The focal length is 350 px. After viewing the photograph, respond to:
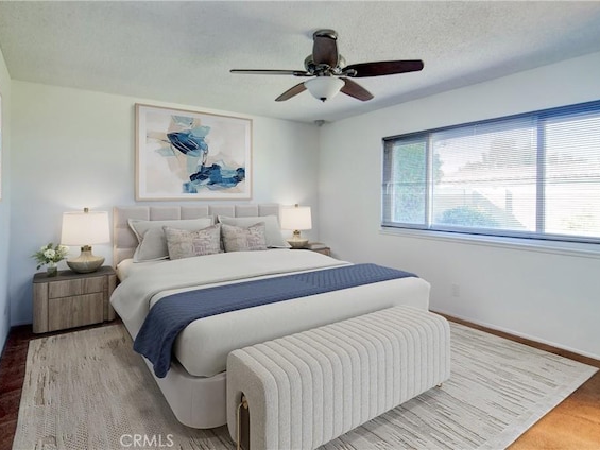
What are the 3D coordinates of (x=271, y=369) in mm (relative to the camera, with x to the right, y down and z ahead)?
(-133, 663, 1620)

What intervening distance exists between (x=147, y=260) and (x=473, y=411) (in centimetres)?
303

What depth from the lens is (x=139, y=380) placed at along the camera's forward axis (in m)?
2.43

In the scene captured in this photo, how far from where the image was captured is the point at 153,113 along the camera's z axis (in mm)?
4023

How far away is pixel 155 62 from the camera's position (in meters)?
2.93

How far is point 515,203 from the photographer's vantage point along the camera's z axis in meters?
3.42

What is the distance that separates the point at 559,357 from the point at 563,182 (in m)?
1.45

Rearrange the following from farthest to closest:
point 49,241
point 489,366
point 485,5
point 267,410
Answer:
point 49,241, point 489,366, point 485,5, point 267,410

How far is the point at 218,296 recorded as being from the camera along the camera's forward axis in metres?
2.29

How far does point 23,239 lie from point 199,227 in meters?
1.68

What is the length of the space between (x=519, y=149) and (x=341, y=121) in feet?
7.93

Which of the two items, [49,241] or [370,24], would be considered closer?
[370,24]

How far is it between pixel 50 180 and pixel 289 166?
295cm

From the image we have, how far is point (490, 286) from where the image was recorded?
352 centimetres

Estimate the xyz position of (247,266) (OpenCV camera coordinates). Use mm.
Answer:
(-464, 372, 3135)

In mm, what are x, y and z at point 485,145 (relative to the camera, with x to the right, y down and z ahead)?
(1874, -800, 3637)

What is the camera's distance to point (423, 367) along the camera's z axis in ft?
7.16

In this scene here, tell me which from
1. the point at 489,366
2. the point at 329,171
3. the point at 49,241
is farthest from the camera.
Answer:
the point at 329,171

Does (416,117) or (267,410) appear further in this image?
(416,117)

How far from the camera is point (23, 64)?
2945 millimetres

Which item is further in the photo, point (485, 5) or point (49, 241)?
point (49, 241)

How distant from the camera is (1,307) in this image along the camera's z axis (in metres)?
2.84

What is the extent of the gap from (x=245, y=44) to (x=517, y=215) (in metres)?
2.87
